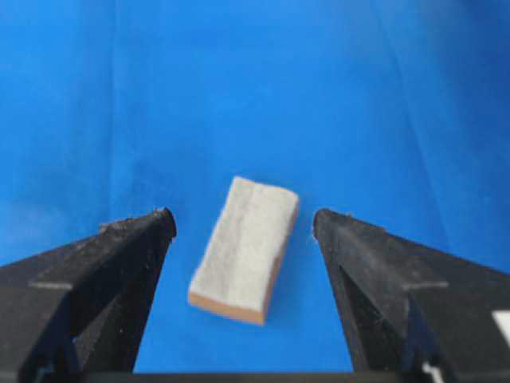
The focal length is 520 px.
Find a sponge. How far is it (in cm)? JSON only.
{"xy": [245, 248], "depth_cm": 39.5}
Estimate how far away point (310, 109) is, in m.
0.498
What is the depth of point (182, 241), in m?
0.426
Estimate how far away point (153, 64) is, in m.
0.533
